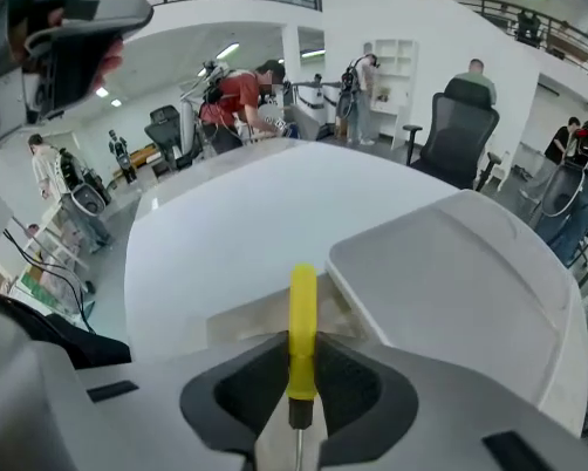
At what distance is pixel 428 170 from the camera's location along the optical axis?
0.994 metres

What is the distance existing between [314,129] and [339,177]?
3.443 feet

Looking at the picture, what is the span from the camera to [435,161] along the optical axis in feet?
3.603

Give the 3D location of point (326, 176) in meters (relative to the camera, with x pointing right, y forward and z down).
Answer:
(0.082, 0.443, -0.154)

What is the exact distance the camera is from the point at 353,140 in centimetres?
304.1

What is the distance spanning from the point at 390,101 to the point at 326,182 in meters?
3.551

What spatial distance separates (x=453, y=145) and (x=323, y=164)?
1.303 m

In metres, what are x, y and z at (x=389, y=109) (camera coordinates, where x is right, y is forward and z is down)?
(1.672, 2.588, -2.310)

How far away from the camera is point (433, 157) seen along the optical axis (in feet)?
3.668

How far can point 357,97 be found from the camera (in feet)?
8.153

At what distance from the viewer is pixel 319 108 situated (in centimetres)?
282.7

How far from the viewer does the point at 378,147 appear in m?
2.683

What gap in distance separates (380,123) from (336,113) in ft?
2.966

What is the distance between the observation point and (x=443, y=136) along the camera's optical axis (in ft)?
3.289

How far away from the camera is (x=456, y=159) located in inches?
39.35

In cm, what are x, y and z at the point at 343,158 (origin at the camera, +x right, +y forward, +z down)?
(15.3, 52.3, -24.3)
